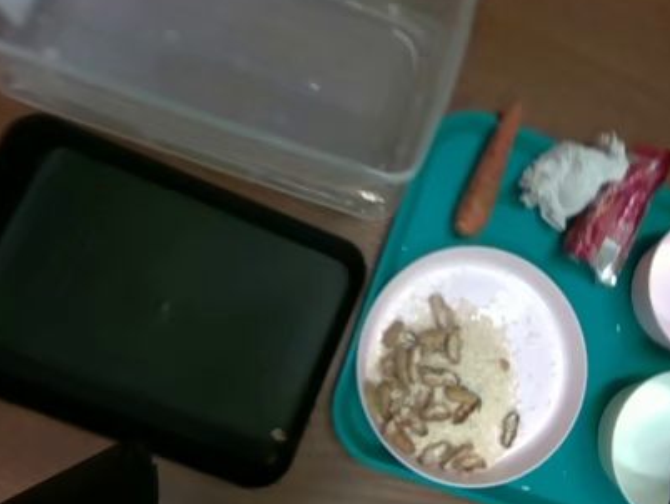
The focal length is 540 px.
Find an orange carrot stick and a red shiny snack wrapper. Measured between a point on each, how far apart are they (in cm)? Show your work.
Orange carrot stick: pixel (479, 199), depth ≈ 43.6 cm
Red shiny snack wrapper: pixel (602, 234), depth ≈ 45.4 cm
Difference in the image plane ≈ 10.9 cm
Depth difference = 45.4 - 43.6 = 1.8 cm
Distance = sqrt(difference in the image plane^2 + depth difference^2) = sqrt(10.9^2 + 1.8^2) = 11.0 cm
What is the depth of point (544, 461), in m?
0.446
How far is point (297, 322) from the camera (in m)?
0.422
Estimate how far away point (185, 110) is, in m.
0.334
